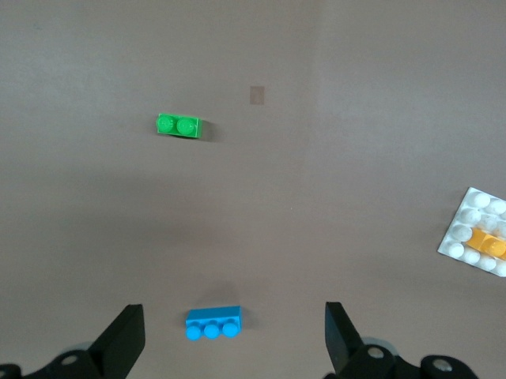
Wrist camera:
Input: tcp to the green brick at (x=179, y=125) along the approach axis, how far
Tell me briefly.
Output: Around 32.3 cm forward.
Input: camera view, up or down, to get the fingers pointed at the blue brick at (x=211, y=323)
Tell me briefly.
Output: In the picture, down.
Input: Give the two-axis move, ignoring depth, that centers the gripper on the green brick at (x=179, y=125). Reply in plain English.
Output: 10.7 cm to the left and 13.8 cm up in the gripper frame.
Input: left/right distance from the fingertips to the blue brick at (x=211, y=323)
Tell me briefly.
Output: It comes to 6.7 cm to the left.
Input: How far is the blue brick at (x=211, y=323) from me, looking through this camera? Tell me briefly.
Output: Close to 53.3 cm.
